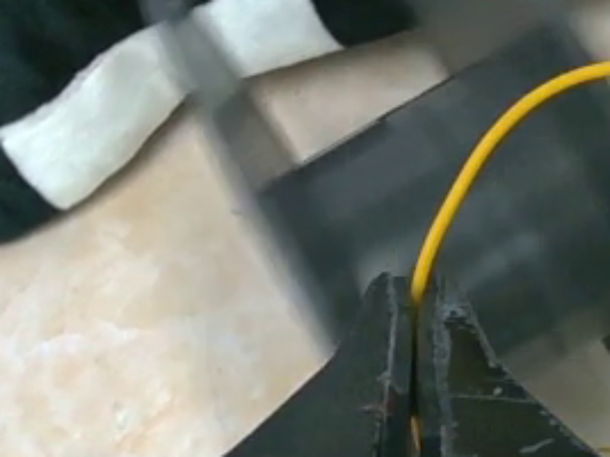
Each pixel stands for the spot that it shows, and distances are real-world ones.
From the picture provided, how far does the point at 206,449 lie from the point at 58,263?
0.362 ft

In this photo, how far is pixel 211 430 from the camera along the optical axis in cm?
37.5

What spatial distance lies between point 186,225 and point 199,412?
80 millimetres

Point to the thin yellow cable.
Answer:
(510, 117)

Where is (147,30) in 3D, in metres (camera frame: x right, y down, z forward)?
(-0.061, -0.078, 0.392)

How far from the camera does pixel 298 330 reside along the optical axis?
381 mm

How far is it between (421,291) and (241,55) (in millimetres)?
269

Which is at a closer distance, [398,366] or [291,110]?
[398,366]

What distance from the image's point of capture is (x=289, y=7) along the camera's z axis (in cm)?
37.9

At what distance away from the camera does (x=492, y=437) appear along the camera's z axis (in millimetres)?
88

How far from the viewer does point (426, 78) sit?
1.346 feet

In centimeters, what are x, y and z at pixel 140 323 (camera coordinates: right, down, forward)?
(-6.4, 3.7, 40.4)

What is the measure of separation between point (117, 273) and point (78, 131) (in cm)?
6.0

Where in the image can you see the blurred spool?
(535, 222)

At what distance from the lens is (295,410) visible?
99mm

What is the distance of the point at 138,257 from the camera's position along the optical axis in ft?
1.37

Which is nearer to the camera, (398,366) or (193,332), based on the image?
(398,366)

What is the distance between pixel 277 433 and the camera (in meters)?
0.09
